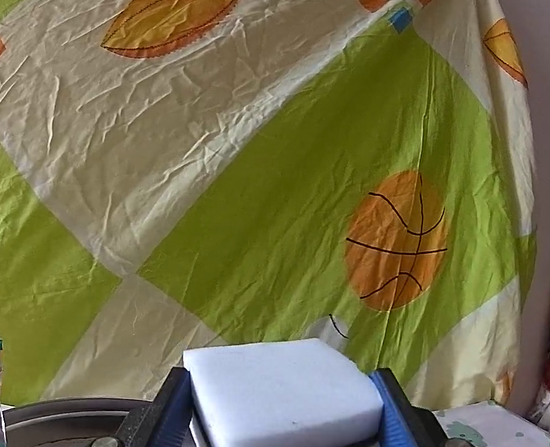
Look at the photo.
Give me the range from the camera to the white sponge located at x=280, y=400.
Looks like 9.6 cm.

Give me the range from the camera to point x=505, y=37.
Looks like 43.1 cm.

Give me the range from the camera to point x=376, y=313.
Looks like 39.8 cm.

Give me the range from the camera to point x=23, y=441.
Looks like 22.2 cm.

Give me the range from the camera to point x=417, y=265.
Looks like 40.6 cm.

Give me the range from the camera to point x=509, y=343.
Looks like 38.2 cm.

